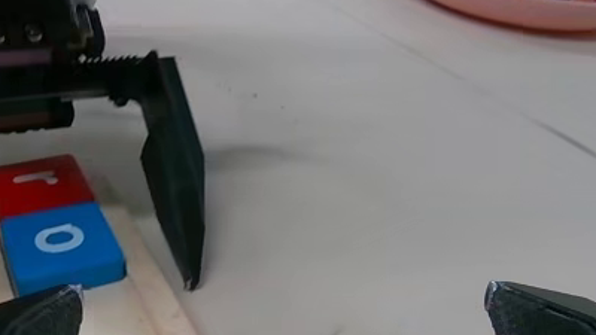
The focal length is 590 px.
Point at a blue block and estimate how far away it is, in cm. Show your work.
Position in the image: (60, 246)
Edge pixels: (6, 261), (114, 239)
Apparent span = √((114 − 6)² + (261 − 239)²) = 110 px
True span ≈ 3.2 cm
Distance = focal length × true span ÷ apparent span = 590 × 3.2 ÷ 110 = 17.2 cm
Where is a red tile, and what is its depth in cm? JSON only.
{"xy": [43, 183], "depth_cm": 20.1}
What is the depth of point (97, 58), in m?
0.19
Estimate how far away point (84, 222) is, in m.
0.19
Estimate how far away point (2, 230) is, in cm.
18.2
